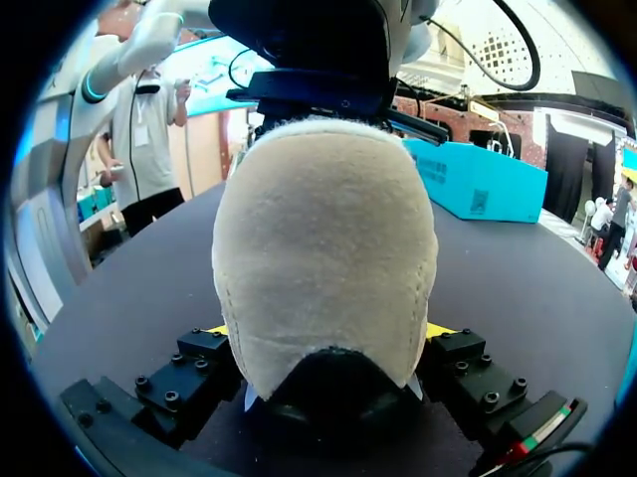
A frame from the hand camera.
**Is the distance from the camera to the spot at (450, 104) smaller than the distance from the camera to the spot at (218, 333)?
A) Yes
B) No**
B

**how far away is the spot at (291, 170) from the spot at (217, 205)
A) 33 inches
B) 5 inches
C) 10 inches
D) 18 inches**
D

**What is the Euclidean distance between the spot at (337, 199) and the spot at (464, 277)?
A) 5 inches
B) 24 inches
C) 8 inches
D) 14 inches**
C

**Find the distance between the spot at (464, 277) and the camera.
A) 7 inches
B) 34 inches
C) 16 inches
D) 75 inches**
A

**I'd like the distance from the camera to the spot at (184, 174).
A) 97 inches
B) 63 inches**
A

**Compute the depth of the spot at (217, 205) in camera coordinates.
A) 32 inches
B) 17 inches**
B

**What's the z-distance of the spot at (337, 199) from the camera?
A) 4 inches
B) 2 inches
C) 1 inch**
B

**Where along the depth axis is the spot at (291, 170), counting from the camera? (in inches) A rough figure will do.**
2 inches

